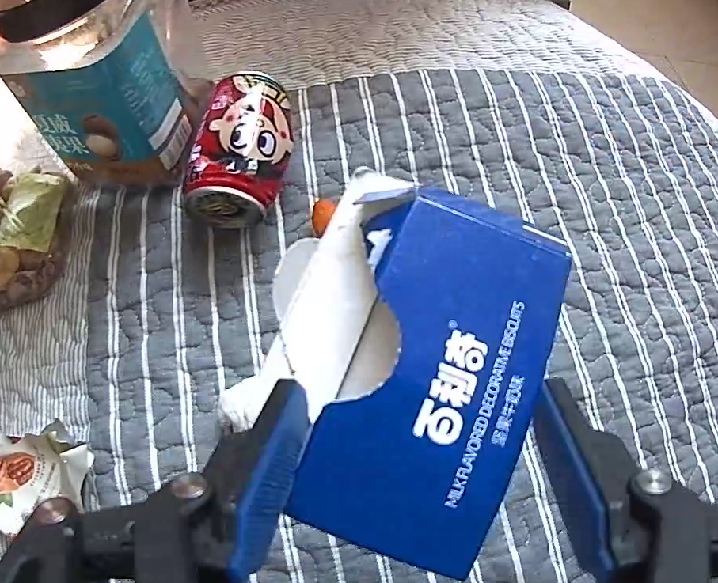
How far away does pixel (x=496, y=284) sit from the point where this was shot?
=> 117 mm
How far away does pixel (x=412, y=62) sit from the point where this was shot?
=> 322 mm
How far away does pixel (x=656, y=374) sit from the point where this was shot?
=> 245 mm
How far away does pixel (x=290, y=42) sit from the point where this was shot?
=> 336 mm
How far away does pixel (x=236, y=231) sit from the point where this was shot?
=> 279 mm
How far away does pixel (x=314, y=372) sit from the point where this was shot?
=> 113 mm
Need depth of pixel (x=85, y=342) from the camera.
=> 251 mm
